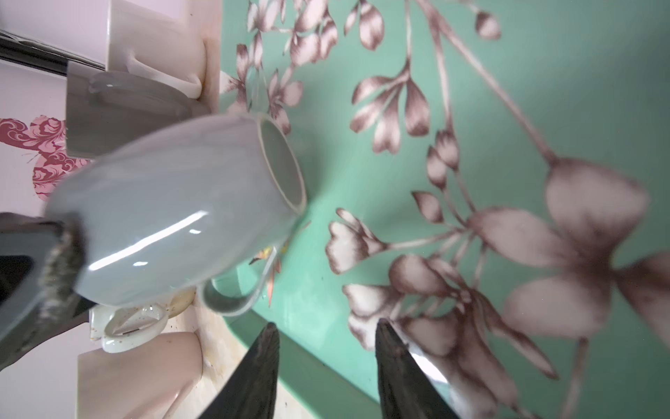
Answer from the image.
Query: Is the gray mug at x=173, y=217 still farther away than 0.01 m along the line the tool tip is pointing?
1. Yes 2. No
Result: 1. Yes
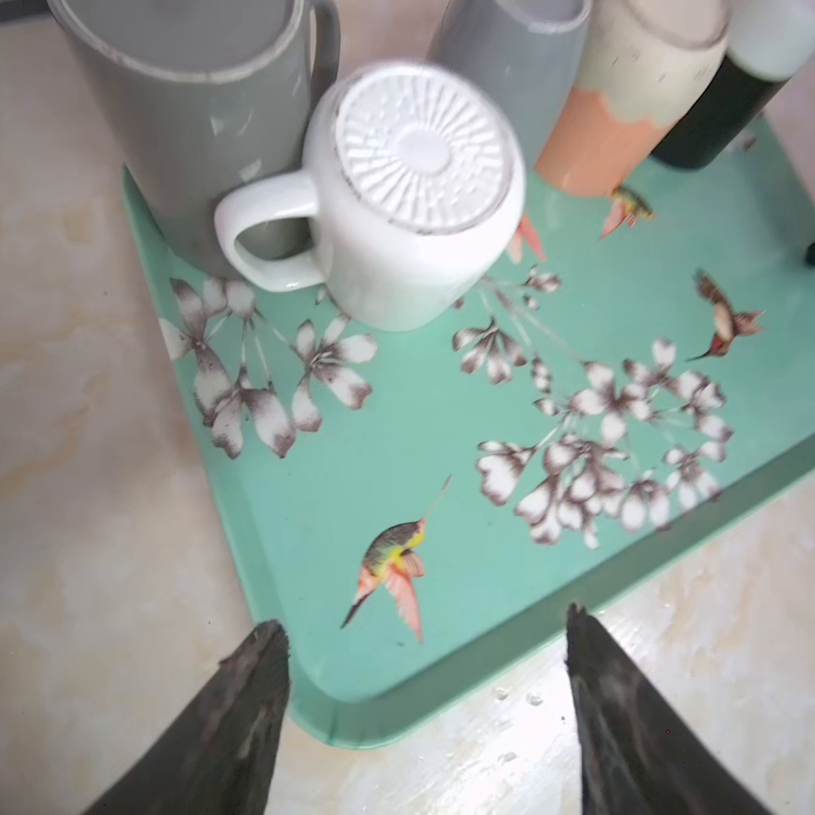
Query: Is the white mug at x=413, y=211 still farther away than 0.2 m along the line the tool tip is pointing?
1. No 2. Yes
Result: 1. No
